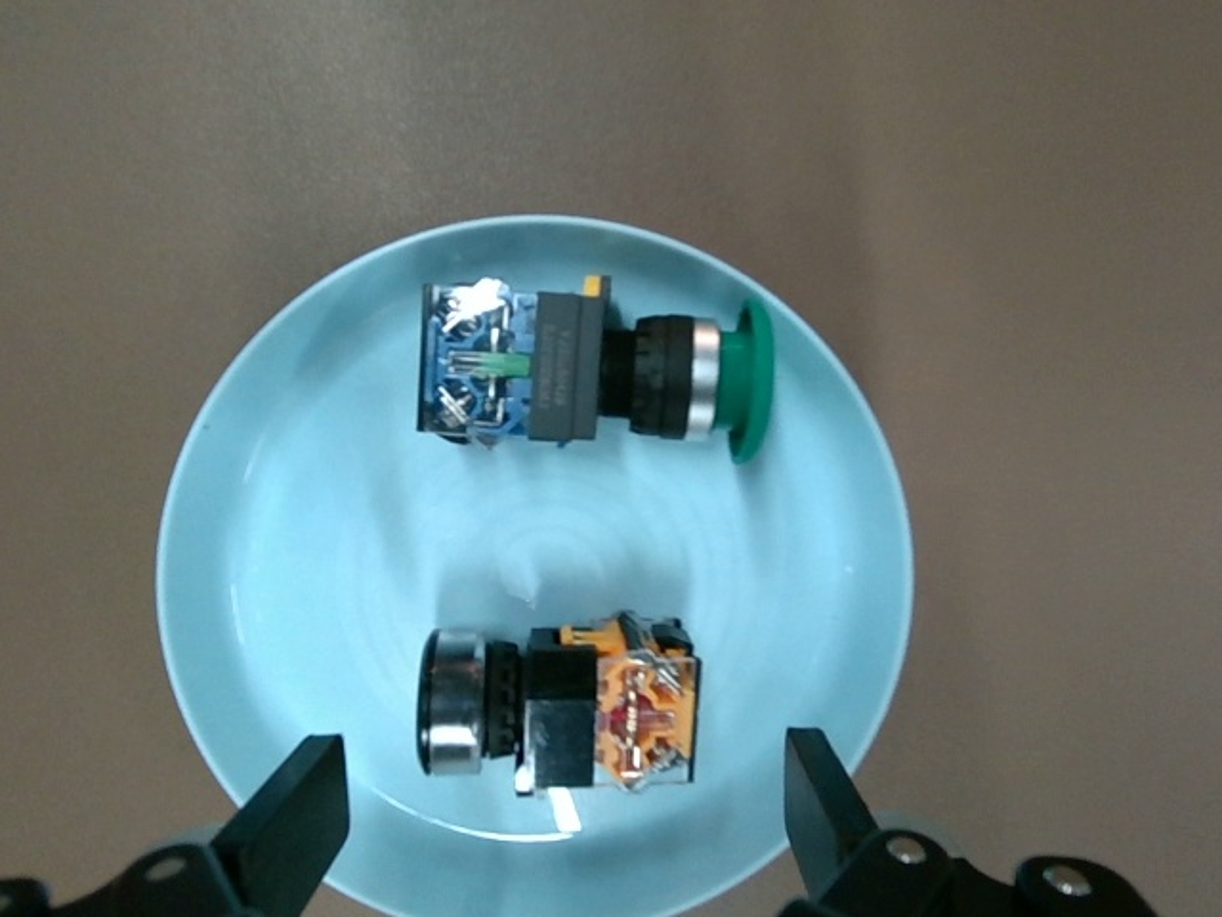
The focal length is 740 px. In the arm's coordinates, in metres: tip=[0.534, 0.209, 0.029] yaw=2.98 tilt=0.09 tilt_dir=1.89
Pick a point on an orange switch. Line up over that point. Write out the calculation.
Orange switch: at (566, 709)
Going straight down, the gripper lands at: (571, 722)
Error right in the picture ≈ -0.001 m
Error up in the picture ≈ 0.003 m
Picture right, in the arm's axes = (cos(yaw), sin(yaw)) = (cos(2.98), sin(2.98)) = (-0.987, 0.161)
Picture up, in the arm's axes = (-sin(yaw), cos(yaw)) = (-0.161, -0.987)
Move = error right * picture right + error up * picture up = -0.001 * (-0.987, 0.161) + 0.003 * (-0.161, -0.987) = (0.001, -0.003) m
Target = tip + move = (0.534, 0.209) + (0.001, -0.003) = (0.535, 0.206) m
Distance to move = sqrt(0.001^2 + (-0.003)^2) = 0.003 m
Lined up to begin with (within 0.02 m)? 0.003 < 0.02, so yes
